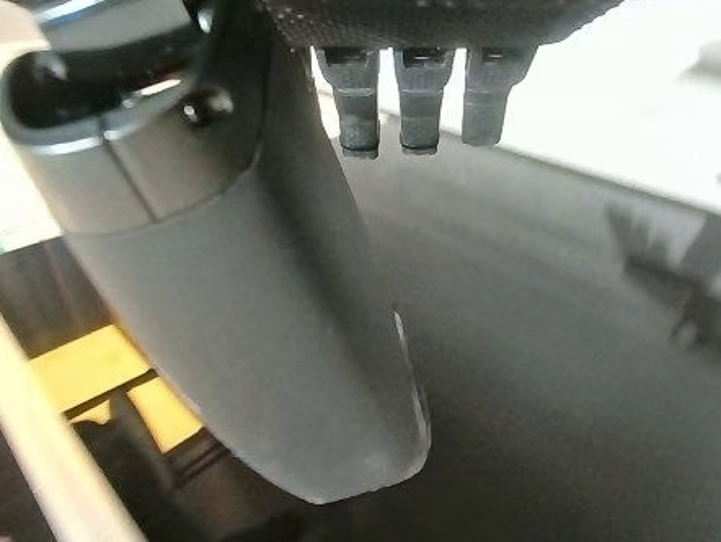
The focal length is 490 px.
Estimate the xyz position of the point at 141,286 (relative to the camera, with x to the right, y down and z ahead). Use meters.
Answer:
(-0.028, 0.002, 0.066)

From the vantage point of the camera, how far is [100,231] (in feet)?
0.20

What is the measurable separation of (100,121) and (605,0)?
61mm

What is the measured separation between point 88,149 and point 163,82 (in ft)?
0.04

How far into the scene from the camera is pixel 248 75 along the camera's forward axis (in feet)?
0.19

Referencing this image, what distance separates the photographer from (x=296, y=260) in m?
0.07

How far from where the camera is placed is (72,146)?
0.05 m

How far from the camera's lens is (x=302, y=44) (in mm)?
74

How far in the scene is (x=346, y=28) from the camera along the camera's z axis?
68 millimetres

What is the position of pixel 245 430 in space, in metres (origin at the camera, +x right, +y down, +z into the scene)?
(-0.019, 0.027, 0.087)

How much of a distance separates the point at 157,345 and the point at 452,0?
0.205ft

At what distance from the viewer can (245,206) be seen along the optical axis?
0.199 ft

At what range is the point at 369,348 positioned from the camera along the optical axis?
8.7 centimetres

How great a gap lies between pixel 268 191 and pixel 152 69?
0.060ft

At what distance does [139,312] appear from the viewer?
0.07 metres

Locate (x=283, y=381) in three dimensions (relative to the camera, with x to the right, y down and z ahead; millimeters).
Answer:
(-12, 17, 80)

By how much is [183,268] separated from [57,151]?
0.74 inches
